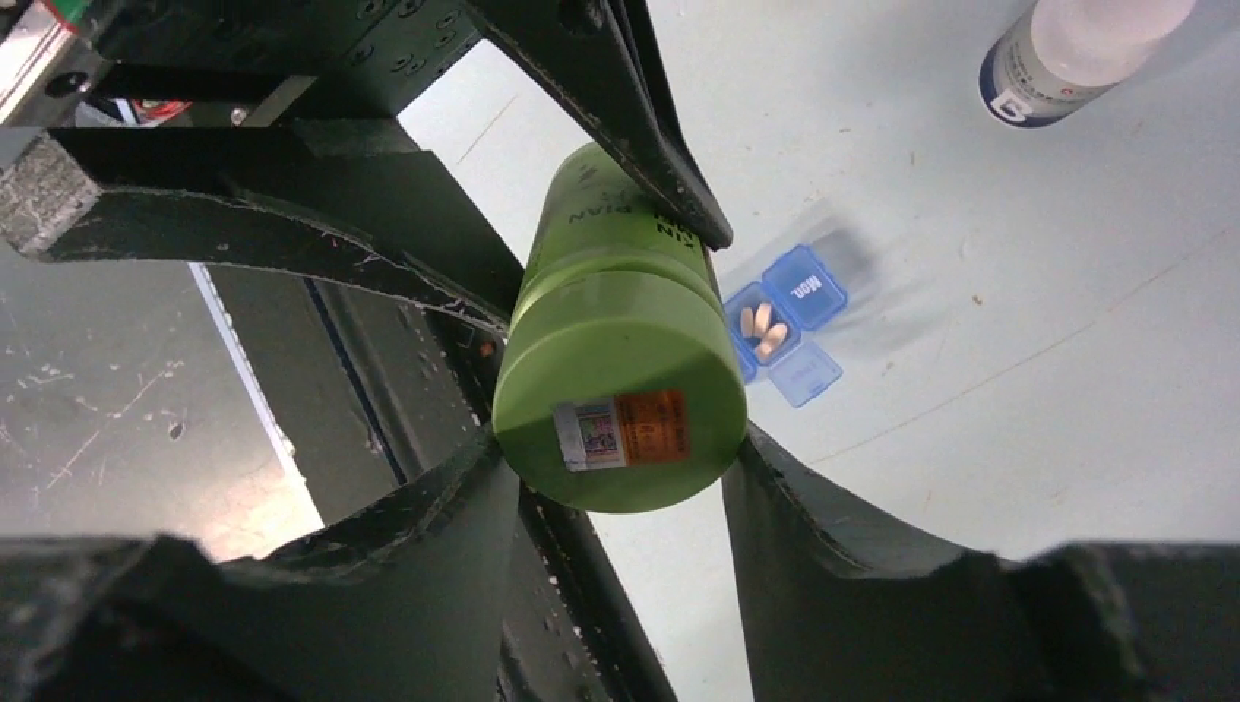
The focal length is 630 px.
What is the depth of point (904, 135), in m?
0.33
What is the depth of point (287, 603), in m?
0.05
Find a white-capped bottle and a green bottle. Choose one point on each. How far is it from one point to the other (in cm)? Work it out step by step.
White-capped bottle: at (1078, 44), depth ≈ 24.5 cm
Green bottle: at (622, 388), depth ≈ 11.6 cm
Offset across the image ≈ 22.0 cm
Depth offset = 24.5 − 11.6 = 12.9 cm
Distance = √(offset across the image² + depth offset²) = √(22.0² + 12.9²) = 25.5 cm
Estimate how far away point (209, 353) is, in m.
0.40
